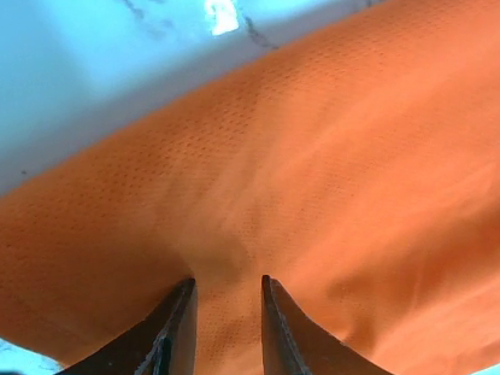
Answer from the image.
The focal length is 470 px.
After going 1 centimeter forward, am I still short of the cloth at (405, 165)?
Yes.
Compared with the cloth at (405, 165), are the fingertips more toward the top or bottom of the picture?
The fingertips are closer to the bottom edge than the cloth at (405, 165).
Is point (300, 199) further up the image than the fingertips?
Yes.
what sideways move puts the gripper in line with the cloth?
5.8 centimeters to the right to line up with the cloth.
